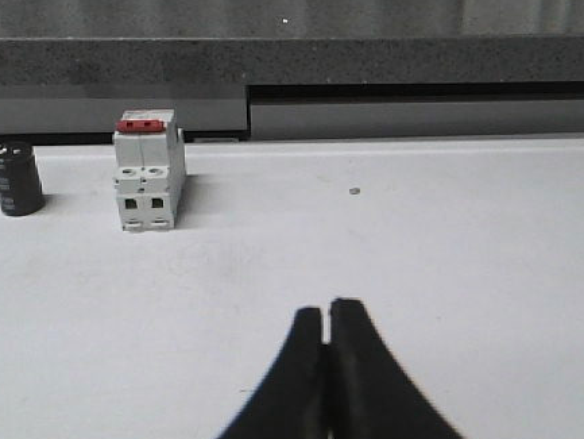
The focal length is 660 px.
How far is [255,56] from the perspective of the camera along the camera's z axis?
52.9 centimetres

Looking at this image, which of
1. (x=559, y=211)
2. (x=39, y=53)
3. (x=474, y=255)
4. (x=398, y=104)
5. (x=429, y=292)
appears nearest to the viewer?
(x=429, y=292)

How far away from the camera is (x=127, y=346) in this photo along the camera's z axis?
1.227 feet

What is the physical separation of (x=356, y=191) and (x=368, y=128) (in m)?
0.101

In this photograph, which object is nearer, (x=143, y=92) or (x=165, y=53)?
(x=165, y=53)

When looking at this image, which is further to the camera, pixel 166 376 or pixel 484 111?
pixel 484 111

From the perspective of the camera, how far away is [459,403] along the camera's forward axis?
0.332 m

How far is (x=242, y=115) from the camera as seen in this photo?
22.93 inches

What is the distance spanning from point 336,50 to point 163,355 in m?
0.281

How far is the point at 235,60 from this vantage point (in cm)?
53.1

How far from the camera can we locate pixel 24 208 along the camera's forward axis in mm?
487

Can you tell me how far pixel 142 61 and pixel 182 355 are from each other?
0.267 metres

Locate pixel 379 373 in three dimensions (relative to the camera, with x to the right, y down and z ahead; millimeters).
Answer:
(12, 20, 89)

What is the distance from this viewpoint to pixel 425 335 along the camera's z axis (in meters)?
0.374

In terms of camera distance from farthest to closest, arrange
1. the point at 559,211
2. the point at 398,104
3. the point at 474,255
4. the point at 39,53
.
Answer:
the point at 398,104
the point at 39,53
the point at 559,211
the point at 474,255

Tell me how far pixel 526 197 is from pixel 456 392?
0.689 ft

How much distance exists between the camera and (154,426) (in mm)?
328

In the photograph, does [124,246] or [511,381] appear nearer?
[511,381]

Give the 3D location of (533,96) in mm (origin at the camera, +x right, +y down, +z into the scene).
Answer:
(214, -108, 575)

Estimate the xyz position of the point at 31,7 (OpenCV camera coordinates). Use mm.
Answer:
(-235, -192, 606)

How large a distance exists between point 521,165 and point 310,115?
18.4cm

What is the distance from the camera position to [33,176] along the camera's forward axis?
483 millimetres

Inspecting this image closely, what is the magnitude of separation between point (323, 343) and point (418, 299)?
310mm
